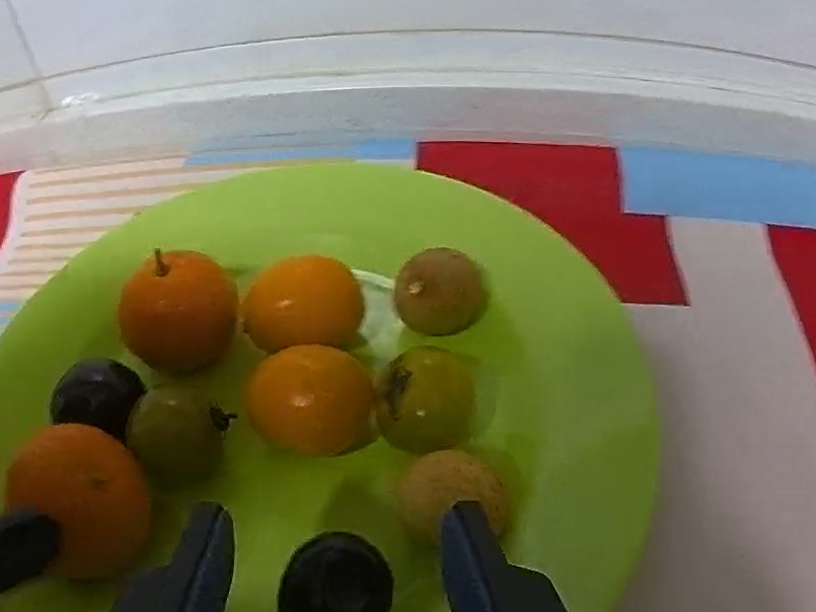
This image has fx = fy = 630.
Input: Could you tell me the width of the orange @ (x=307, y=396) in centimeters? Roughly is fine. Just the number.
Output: 4
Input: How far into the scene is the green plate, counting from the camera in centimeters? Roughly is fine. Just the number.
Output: 16
